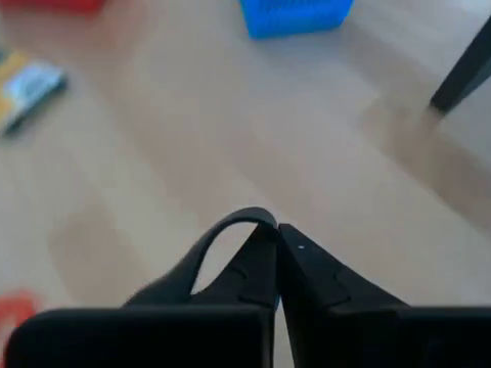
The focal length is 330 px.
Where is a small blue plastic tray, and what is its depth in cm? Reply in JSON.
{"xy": [276, 16], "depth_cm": 29.3}
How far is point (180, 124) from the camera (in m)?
0.278
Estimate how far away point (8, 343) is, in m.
0.035
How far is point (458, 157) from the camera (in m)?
0.247
